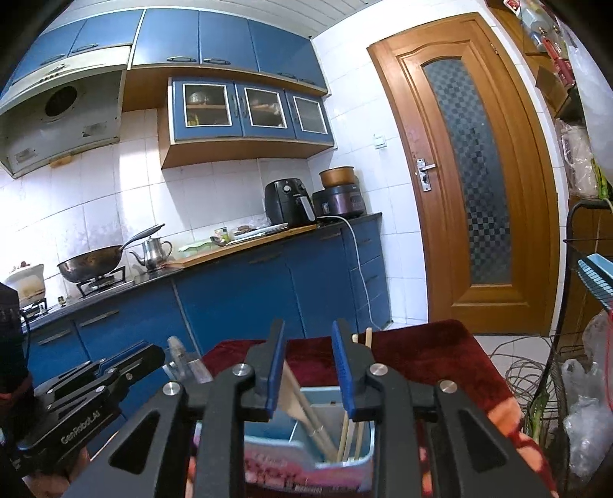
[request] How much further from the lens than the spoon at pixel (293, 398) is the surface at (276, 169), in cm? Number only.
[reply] 135.5
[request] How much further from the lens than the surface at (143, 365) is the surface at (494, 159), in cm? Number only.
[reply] 68.4
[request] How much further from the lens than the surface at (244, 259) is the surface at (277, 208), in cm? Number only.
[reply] 38.7
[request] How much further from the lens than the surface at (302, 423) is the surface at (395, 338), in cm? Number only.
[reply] 23.3
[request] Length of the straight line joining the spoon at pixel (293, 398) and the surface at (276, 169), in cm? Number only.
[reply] 158.5
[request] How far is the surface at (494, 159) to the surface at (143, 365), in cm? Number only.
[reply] 140.9
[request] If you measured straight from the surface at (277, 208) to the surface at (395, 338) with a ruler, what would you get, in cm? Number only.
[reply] 98.9
